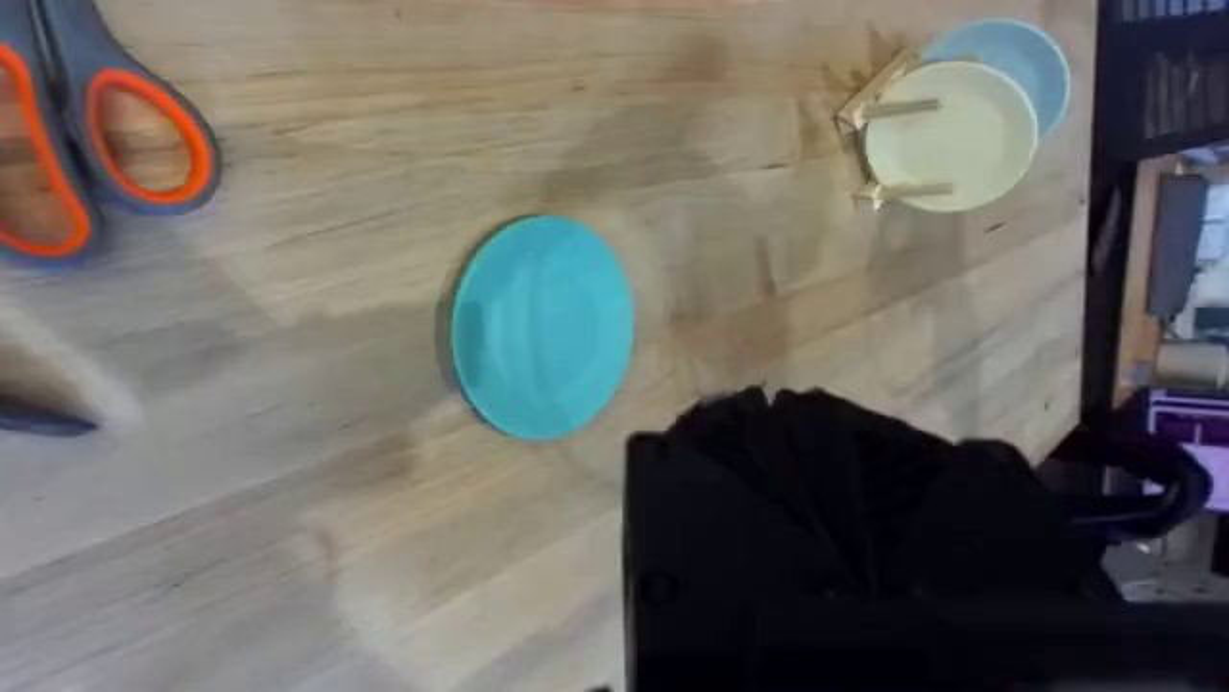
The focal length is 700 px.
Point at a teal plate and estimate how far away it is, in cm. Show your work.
Pixel: (544, 306)
Edge pixels: (542, 216), (542, 439)
Apparent size = 439 - 216 = 223 px
Actual size: about 11.4 cm
Distance from the camera = focal length * actual size / apparent size = 700 * 11.4 / 223 = 35.8 cm
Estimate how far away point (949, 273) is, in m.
0.694
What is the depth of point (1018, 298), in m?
0.834
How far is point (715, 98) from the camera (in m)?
0.438
